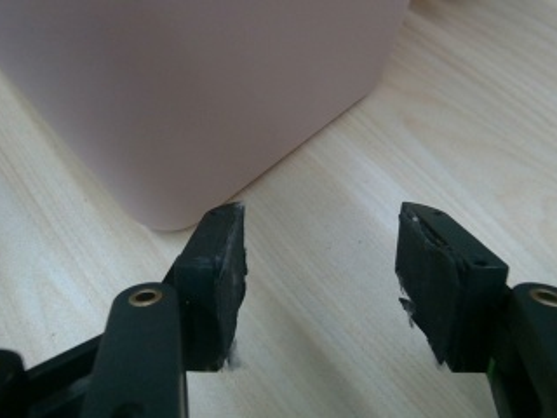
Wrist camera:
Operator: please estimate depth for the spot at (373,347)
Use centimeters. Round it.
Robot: 14 centimeters
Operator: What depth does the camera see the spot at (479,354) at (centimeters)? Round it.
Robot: 7 centimeters
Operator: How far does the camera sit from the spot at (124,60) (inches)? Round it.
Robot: 3 inches
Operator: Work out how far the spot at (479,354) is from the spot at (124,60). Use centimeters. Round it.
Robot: 10 centimeters
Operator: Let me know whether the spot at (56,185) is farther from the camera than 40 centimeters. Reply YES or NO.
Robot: NO
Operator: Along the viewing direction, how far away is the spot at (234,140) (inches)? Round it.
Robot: 5 inches
